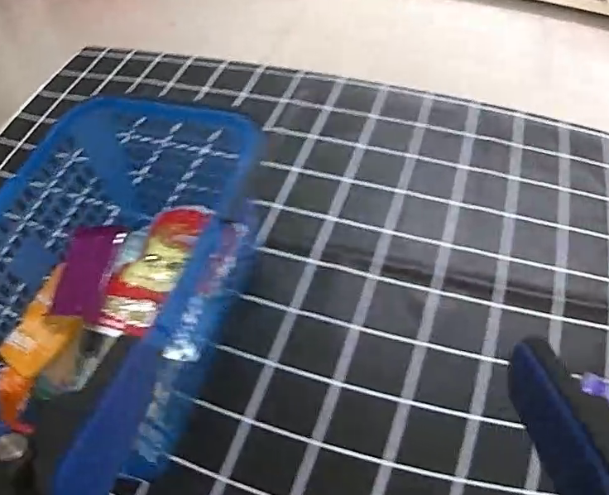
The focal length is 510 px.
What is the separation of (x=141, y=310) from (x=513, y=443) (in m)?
0.274

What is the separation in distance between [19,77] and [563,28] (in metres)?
1.821

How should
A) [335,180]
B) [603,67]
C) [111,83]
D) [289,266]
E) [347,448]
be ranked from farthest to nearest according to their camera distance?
[603,67]
[111,83]
[335,180]
[289,266]
[347,448]

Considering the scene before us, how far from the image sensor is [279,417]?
35.0 centimetres

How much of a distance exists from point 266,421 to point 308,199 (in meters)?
0.206

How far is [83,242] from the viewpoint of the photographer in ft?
1.188

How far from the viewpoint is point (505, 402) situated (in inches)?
13.22

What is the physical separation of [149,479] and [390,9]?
58.97 inches

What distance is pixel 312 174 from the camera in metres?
0.479

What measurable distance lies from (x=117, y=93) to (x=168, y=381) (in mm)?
427

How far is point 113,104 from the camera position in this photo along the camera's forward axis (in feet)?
1.222

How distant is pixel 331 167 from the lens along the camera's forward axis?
482mm

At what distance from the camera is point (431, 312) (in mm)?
385

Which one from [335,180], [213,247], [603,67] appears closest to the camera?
[213,247]

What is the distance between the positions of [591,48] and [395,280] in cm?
132.9

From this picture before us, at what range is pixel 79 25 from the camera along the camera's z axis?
1.633 meters

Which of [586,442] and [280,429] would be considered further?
[280,429]

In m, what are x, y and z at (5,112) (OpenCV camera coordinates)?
(-0.968, -0.409, 1.385)

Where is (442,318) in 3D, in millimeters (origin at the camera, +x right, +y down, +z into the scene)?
(106, 56, 381)

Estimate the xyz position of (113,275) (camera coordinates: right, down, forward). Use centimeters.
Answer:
(-13.8, 2.2, 35.0)

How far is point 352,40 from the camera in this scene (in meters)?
1.370

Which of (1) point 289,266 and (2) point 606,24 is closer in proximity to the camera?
(1) point 289,266

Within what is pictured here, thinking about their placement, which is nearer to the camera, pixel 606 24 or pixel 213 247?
pixel 213 247
